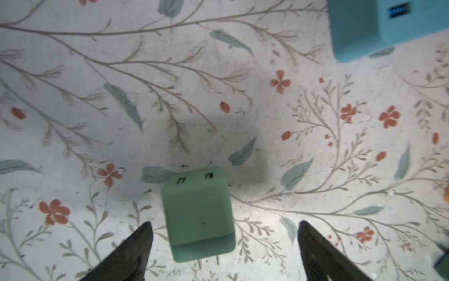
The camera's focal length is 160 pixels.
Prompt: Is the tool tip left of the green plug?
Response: nope

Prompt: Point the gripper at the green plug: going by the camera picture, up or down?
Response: up

